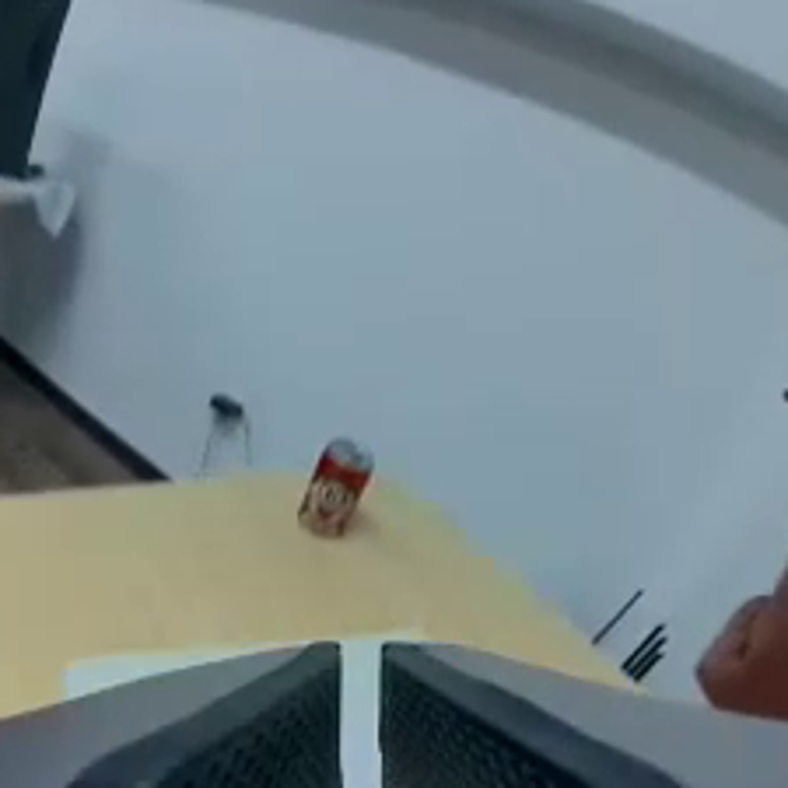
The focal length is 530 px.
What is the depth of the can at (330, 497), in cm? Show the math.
True span ≈ 9.2 cm
Opposite edges: (315, 529), (355, 447)
Span in the image = √((355 − 315)² + (529 − 447)²) = 91 px
Depth = focal length × true span / span in the image = 530 × 9.2 / 91 = 53.6 cm
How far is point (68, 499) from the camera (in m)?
0.421
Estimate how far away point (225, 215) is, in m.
1.286
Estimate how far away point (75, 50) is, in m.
1.443
